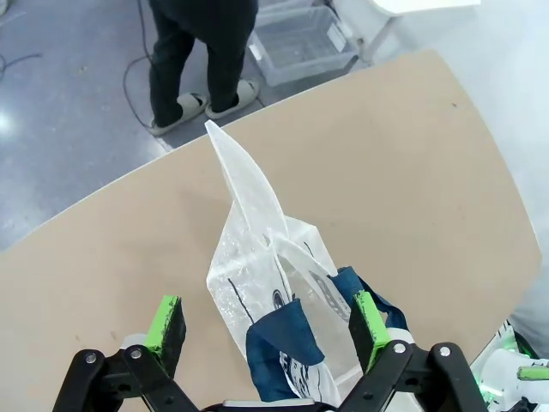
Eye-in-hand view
Question: which is deeper point (x=515, y=344) or point (x=220, y=112)
Answer: point (x=220, y=112)

Question: which is deeper point (x=202, y=258) or point (x=110, y=71)
Answer: point (x=110, y=71)

Question: which is deeper point (x=77, y=269) or point (x=287, y=312)
Answer: point (x=77, y=269)

Question: Between point (x=98, y=17) and point (x=287, y=312), how far is it? Roughly is fine.
Answer: 194 centimeters

Question: From this vantage point, how far off is point (x=98, y=17)? Roughly is fine.
Answer: 134 centimeters

Question: dist point (x=220, y=112) to point (x=77, y=269)? Roughly is fine.
Answer: 109 centimeters

Question: Next, the distance between point (x=110, y=71) and point (x=515, y=344). Roughly is fine.
Answer: 198 centimeters

